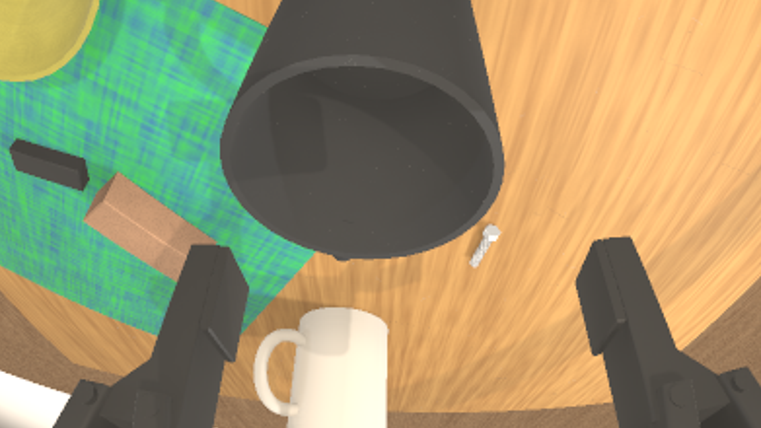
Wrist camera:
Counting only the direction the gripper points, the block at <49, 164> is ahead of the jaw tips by 11.2 centimetres.
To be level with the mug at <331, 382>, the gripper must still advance 6.1 centimetres.
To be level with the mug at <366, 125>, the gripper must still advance 9.8 centimetres.
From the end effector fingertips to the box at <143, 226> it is 22.1 centimetres.
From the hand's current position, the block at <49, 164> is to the left.
